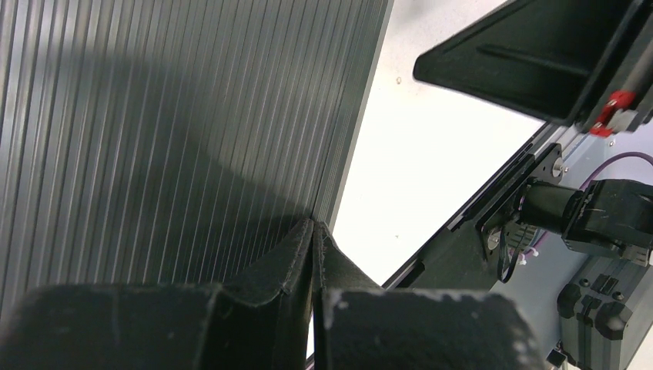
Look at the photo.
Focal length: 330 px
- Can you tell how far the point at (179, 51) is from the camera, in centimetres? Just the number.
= 10.7
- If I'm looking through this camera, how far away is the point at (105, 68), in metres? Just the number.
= 0.097
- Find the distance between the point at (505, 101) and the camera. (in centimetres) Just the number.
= 16.4
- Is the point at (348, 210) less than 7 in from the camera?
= Nope.
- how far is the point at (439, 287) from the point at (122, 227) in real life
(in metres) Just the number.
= 0.377
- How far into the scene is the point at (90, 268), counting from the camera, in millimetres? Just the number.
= 107
